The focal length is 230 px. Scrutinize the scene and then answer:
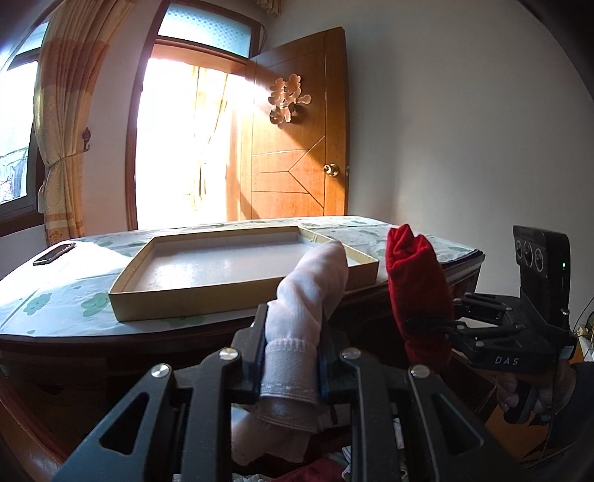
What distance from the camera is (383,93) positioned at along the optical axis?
2.892ft

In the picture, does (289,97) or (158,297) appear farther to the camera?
(289,97)

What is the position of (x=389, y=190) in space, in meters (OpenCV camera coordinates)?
(0.492, -0.315, 1.025)

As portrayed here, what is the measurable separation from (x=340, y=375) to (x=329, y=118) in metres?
1.241

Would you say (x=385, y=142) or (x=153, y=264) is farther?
(x=385, y=142)

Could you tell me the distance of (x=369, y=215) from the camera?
3.679 ft

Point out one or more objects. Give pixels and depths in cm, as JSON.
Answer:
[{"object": "shallow cardboard tray", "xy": [208, 274], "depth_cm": 30.5}]

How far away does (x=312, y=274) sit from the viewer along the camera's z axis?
4.67 inches

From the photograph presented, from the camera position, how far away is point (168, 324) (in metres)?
0.184

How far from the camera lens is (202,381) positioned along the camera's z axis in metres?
0.064

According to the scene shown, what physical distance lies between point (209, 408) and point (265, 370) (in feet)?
0.095

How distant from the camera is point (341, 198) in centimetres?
112.3

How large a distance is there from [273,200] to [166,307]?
4.258 ft

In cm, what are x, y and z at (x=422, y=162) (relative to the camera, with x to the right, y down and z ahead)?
(61.6, -42.6, 87.1)

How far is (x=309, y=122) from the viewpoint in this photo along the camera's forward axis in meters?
1.113

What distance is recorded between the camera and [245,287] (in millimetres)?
211

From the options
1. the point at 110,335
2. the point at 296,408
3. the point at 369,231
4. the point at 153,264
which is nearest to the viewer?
the point at 296,408

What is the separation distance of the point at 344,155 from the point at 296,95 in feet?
1.657
